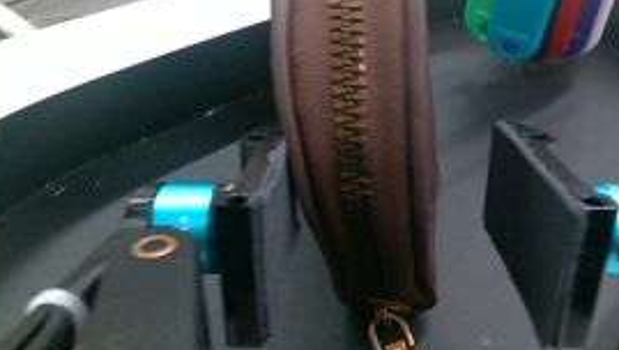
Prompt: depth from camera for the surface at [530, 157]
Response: 8.8 cm

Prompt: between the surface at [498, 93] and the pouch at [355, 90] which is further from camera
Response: the surface at [498, 93]

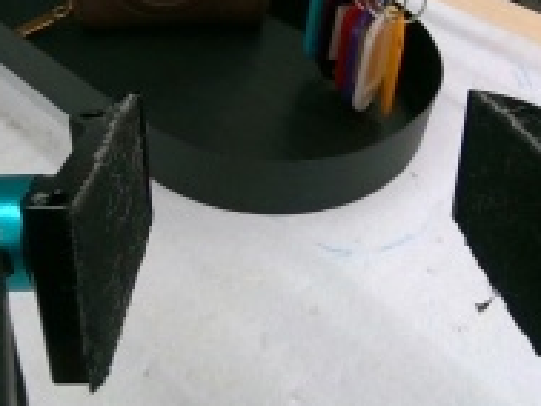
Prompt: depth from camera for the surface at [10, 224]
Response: 8.1 cm

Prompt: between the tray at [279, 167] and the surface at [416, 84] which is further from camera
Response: the surface at [416, 84]

